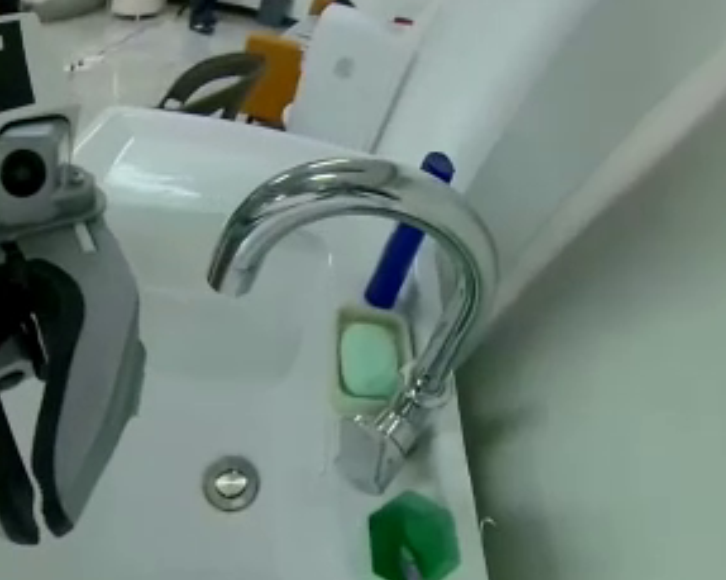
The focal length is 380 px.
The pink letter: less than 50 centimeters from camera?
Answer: Can't see any pink letter.
Locate a green hexagonal holder and estimate the distance from the camera (centimeters).
Answer: (413,540), 21.0 centimeters
What depth would a depth sensor at the camera report for pixel (476,563) (centimeters)? Number only.
Answer: 24.7
